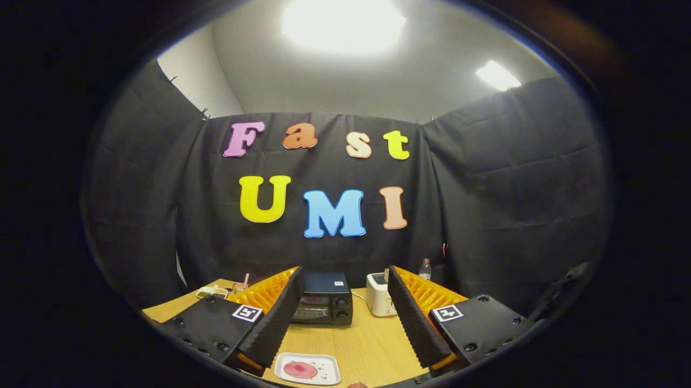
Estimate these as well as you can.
Tell me which of the black toaster oven at (323,302) and the white pop-up toaster at (379,294) sits nearer to the lens. the black toaster oven
Tell me which of the point at (427,104) and the point at (405,248) sits nearer to the lens. the point at (405,248)
Tell me which of the point at (438,131) and the point at (219,260) sits nearer to the lens. the point at (219,260)
Distance of the point at (405,248) relative to the point at (427,104) (inches)? 60.0 inches
